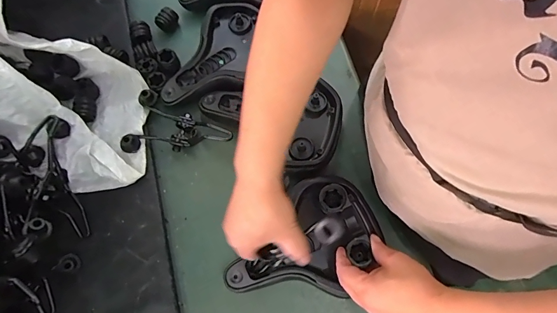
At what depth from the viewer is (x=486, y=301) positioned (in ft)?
1.199

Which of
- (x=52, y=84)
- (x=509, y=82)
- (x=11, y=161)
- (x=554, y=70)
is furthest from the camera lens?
(x=52, y=84)

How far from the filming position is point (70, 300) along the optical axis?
1.844ft

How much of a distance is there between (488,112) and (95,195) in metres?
0.594

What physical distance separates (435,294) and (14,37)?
83.6 cm

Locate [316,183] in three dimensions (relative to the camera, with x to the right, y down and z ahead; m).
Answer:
(0.060, 0.043, 0.562)

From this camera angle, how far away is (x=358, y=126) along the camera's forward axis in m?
0.666

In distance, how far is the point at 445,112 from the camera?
0.309 metres

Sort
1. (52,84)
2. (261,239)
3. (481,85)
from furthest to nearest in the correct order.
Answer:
(52,84) → (261,239) → (481,85)

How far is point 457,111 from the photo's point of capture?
29.7 cm

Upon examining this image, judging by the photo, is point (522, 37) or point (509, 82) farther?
point (509, 82)

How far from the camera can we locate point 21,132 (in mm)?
558

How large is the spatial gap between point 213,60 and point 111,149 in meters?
0.245

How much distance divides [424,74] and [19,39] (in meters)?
0.746

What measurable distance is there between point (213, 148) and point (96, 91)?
0.798ft

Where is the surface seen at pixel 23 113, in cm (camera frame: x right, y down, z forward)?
(-39.9, -6.7, 55.5)

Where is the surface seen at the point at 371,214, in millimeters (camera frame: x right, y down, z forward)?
(148, 92, 563)

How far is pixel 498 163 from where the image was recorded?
284 mm

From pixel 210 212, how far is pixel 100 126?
0.839 ft

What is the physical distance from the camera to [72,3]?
0.739 metres

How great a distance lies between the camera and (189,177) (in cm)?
64.2

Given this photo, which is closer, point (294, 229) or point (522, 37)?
point (522, 37)

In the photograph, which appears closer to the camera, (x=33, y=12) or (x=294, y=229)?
(x=294, y=229)
